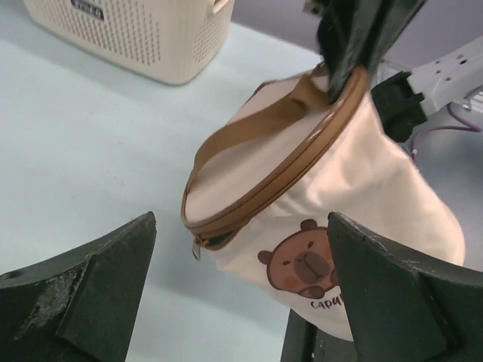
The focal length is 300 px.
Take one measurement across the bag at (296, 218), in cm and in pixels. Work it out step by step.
Real size ~ 14.7 cm
Opposite edges: (222, 270), (400, 148)
Size in pixels = sqrt((400 - 222)**2 + (270 - 148)**2) = 216 px
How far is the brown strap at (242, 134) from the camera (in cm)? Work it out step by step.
Real size ~ 11.3 cm
Opposite edges: (194, 163), (319, 89)
Size in pixels = sqrt((319 - 194)**2 + (163 - 89)**2) = 145 px
Depth = focal length * real size / size in pixels = 300 * 11.3 / 145 = 23.4 cm
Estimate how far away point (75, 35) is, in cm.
51.8
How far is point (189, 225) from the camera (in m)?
0.193
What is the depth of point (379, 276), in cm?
9.2
